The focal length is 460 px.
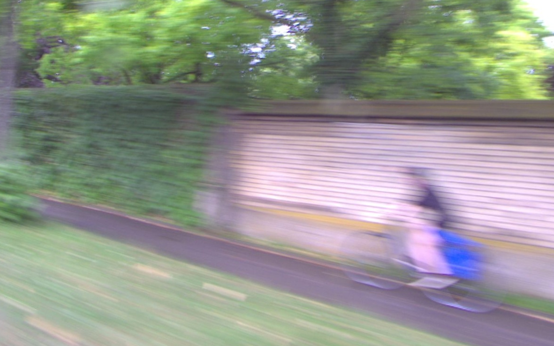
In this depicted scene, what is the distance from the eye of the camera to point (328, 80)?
30.9 feet

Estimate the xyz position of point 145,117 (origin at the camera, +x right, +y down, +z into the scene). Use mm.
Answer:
(-2729, -1100, 9449)

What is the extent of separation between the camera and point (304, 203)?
25.5 feet

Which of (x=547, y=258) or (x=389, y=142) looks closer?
(x=547, y=258)

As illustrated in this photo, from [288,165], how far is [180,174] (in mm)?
2288

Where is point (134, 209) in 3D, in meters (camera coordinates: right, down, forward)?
(-2.88, 0.70, 9.19)

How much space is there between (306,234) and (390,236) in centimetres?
194

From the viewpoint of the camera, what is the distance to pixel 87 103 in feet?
33.0

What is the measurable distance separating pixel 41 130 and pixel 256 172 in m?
6.15

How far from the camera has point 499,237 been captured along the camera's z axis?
20.9 feet

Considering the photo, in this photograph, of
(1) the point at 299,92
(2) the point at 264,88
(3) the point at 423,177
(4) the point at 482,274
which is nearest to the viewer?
(4) the point at 482,274

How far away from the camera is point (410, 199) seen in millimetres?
6954

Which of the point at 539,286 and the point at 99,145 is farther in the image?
the point at 99,145

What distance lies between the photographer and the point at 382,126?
7226 millimetres

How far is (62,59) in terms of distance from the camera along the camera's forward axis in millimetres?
32430

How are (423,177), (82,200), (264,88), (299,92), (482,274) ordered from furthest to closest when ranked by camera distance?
1. (299,92)
2. (264,88)
3. (82,200)
4. (423,177)
5. (482,274)

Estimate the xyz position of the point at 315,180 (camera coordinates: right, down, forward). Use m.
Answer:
(0.63, 0.12, 7.69)

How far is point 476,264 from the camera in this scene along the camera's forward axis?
17.6ft

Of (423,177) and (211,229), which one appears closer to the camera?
(423,177)

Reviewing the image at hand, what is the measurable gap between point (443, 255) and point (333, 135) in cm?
264

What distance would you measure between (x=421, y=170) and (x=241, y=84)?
3688 mm

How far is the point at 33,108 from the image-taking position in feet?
36.7

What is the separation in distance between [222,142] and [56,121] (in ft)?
16.4
